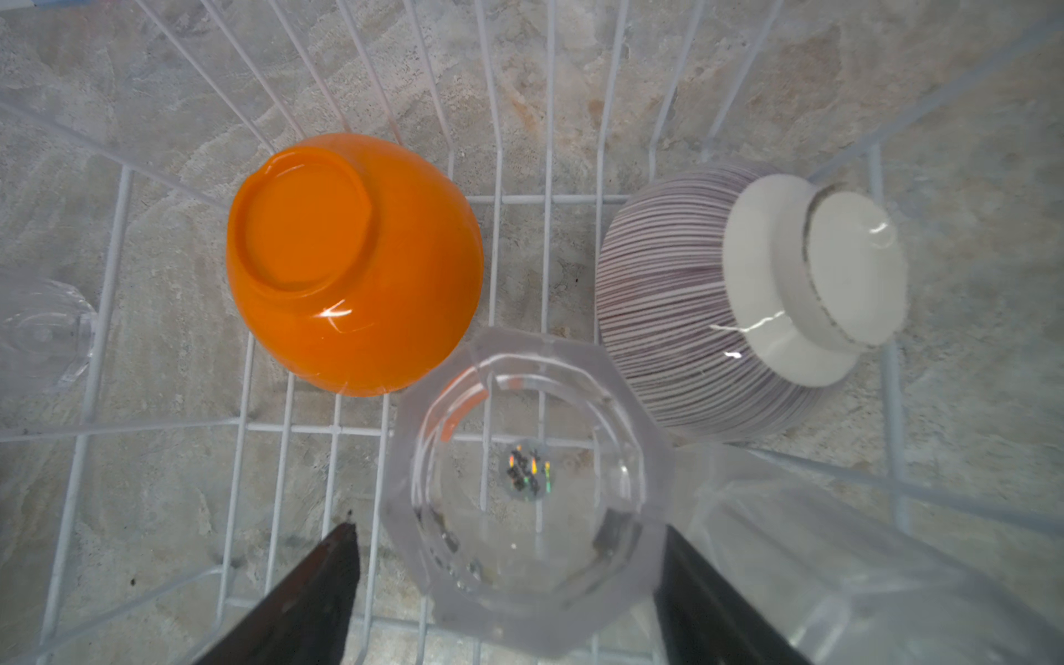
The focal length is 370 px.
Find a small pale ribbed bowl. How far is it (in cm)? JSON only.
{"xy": [674, 340], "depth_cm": 12.7}
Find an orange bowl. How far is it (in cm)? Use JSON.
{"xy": [356, 245], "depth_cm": 13.5}
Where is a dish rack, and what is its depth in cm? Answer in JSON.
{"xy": [367, 624], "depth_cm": 19.3}
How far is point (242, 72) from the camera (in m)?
0.246
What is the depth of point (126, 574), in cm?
21.3
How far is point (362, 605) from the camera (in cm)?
19.6
